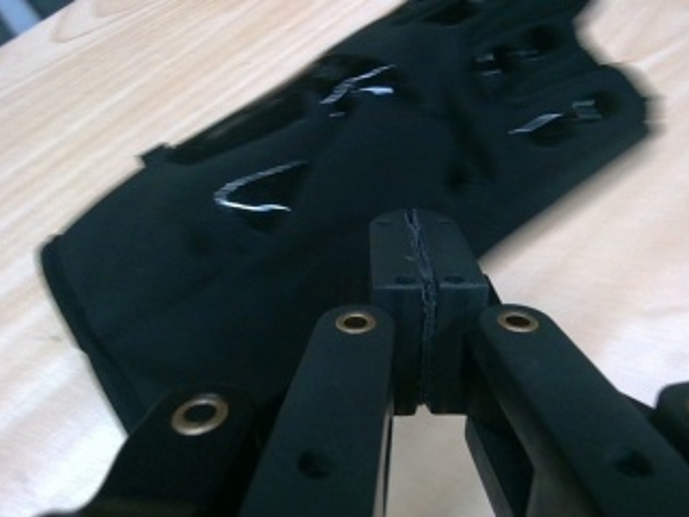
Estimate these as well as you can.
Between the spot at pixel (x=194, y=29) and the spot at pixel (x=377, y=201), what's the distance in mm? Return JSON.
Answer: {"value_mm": 120}
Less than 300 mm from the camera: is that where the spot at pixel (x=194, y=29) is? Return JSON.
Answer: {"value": true}
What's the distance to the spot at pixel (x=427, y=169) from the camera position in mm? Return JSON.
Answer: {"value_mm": 140}
